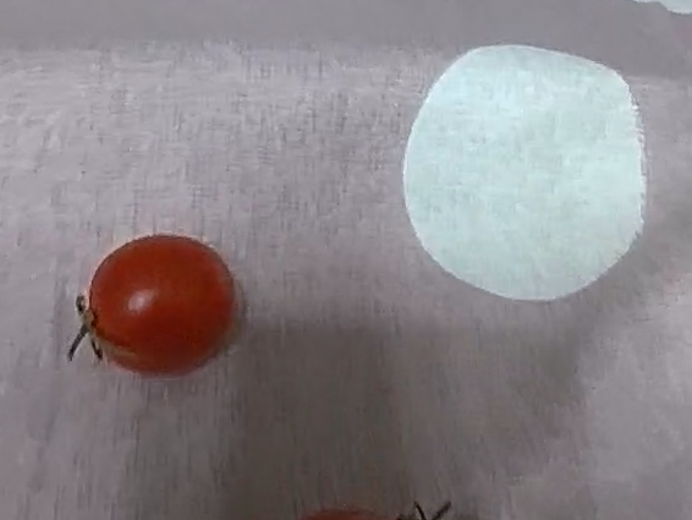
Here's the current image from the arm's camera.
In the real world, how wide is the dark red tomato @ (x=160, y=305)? Around 2.9 cm across.
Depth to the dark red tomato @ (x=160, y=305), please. I'd say 13.5 cm.
